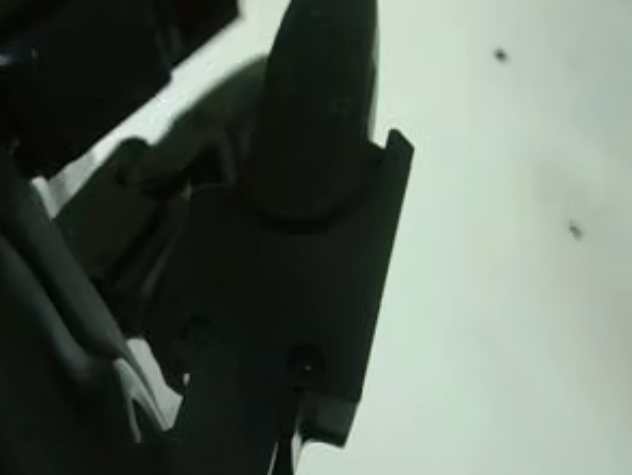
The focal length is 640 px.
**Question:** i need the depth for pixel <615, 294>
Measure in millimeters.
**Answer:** 190

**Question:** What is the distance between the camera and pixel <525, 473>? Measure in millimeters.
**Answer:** 266

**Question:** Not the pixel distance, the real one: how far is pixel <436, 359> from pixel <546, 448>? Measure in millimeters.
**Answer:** 49

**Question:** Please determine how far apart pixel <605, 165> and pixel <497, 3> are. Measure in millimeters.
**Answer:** 47

